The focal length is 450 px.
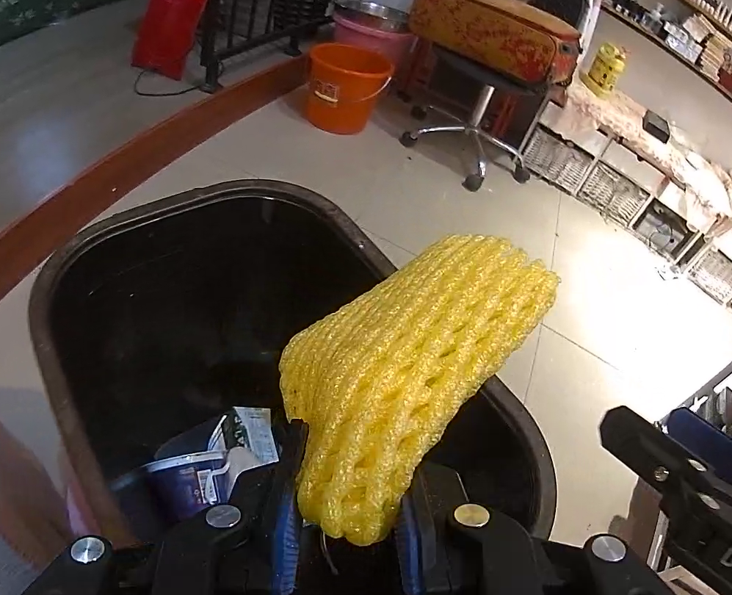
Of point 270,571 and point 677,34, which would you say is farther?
point 677,34

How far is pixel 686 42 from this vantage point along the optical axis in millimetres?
1167

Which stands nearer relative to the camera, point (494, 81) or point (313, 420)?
point (313, 420)

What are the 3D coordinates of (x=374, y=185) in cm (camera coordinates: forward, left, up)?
(133.2, -2.5, 33.7)

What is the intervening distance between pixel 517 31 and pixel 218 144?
0.950m

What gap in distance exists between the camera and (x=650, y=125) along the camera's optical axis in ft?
4.502

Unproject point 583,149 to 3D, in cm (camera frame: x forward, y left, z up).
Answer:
(150.5, -82.2, 56.4)

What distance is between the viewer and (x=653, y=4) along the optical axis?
1.205 metres

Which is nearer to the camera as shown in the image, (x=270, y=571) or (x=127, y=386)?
(x=270, y=571)

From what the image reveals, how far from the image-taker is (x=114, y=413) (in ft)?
1.032

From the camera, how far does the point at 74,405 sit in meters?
0.163

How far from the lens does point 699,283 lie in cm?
155.1

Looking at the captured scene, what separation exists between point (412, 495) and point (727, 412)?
1.069 m

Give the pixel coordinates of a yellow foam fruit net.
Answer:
(407, 383)

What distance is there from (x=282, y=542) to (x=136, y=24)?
2.179m

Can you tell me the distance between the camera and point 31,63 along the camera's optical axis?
3.933ft

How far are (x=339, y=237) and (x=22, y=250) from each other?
90.7 centimetres

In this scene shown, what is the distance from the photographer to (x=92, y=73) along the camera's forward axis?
1196mm

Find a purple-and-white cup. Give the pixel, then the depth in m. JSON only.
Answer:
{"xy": [186, 478], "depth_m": 0.364}
